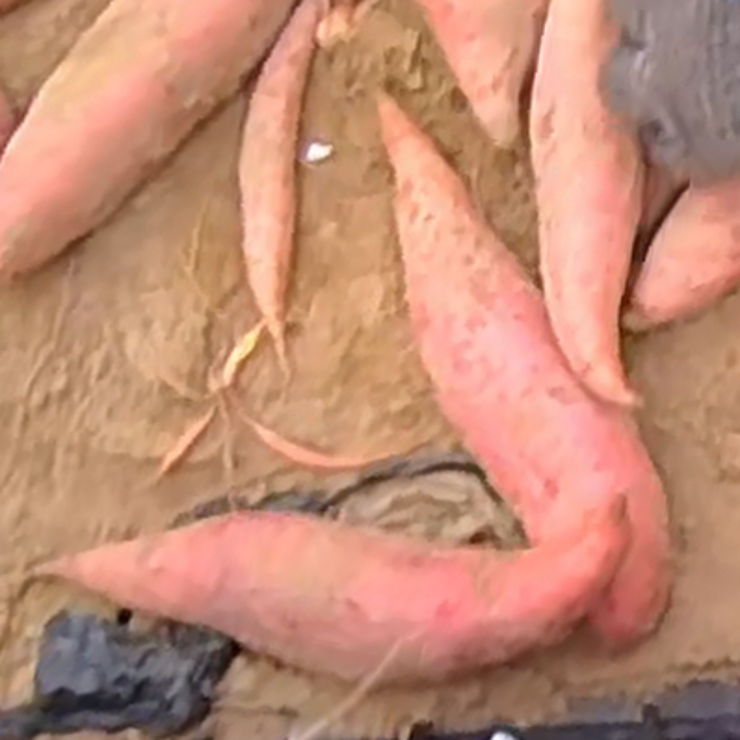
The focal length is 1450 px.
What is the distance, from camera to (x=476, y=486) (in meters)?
0.577

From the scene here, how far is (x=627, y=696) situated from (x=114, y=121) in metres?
0.306

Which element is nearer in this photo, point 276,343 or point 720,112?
point 720,112

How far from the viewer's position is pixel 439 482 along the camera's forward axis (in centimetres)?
58.2

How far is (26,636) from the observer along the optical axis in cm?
63.4

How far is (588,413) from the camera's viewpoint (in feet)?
1.761

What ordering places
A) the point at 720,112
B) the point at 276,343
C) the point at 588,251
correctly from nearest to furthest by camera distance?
1. the point at 720,112
2. the point at 588,251
3. the point at 276,343

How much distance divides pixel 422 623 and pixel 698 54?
0.223m

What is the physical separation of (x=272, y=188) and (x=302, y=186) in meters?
0.014

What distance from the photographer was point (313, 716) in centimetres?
57.6

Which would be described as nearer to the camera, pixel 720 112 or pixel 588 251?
pixel 720 112

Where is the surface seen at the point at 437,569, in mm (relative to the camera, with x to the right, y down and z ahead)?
(25, 72, 533)

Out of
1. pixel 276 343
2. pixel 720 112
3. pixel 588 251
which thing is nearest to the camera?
pixel 720 112

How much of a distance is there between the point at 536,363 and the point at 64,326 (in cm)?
21.1

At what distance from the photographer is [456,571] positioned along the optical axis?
0.528 metres

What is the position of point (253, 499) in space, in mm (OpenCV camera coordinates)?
(-48, 53, 620)

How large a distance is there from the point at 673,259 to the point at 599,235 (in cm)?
3.4

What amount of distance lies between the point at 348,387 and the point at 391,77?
135 millimetres

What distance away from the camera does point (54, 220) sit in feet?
2.012

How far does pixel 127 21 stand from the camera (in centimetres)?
60.0

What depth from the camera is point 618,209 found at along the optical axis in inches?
21.34

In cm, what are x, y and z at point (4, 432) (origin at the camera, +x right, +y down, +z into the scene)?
(-15.7, 2.6, 65.3)

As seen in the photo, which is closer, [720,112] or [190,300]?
[720,112]
